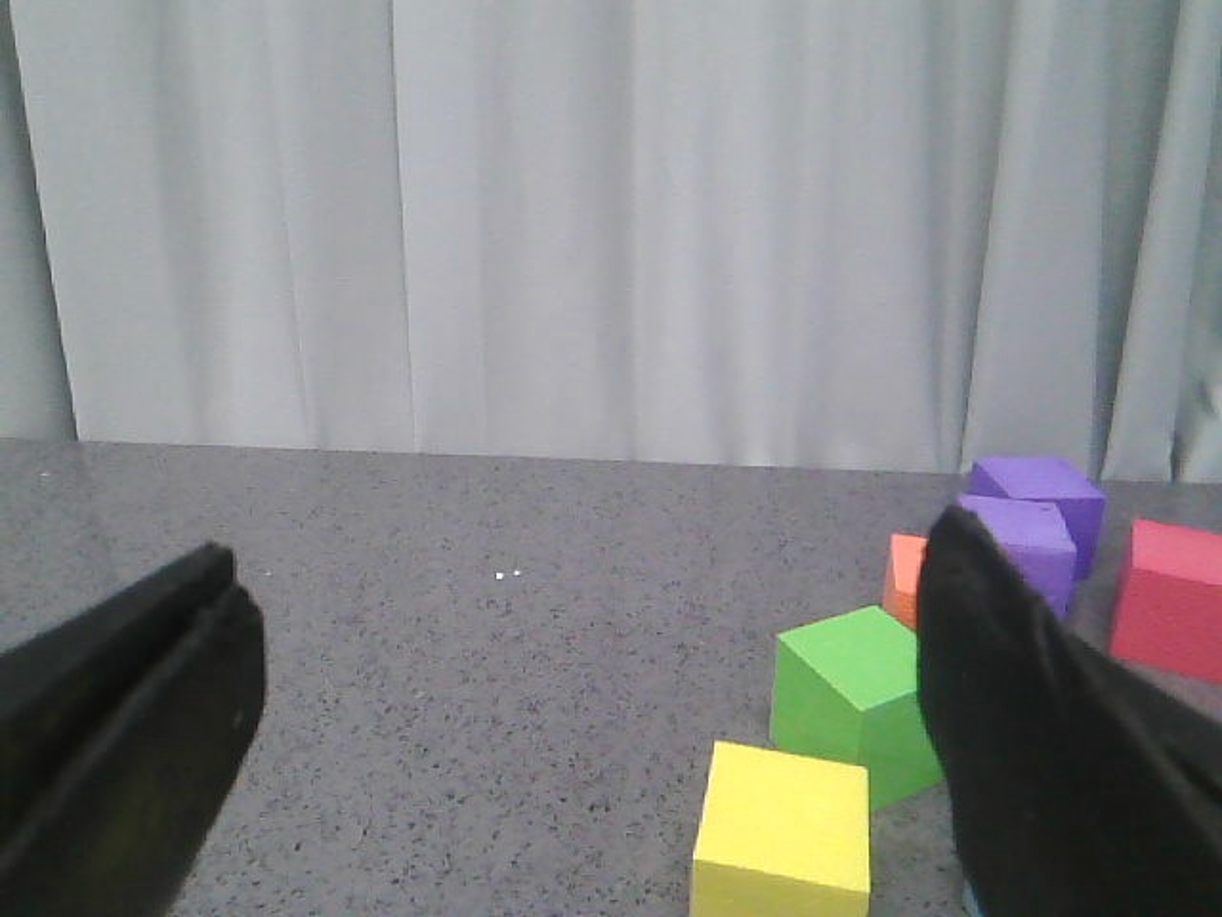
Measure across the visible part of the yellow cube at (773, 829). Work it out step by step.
Physical span ≈ 6.1 cm
Edges: (699, 829), (867, 829)
Span in pixels = 867 − 699 = 168 px
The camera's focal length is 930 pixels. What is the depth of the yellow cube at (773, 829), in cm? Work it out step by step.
Depth = focal length × physical span / span in pixels = 930 × 6.1 / 168 = 33.8 cm
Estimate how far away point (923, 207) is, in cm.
68.5
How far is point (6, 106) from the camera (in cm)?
71.4
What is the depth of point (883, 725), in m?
0.407
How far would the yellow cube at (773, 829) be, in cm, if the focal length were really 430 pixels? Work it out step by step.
Depth = focal length × physical span / span in pixels = 430 × 6.1 / 168 = 15.6 cm
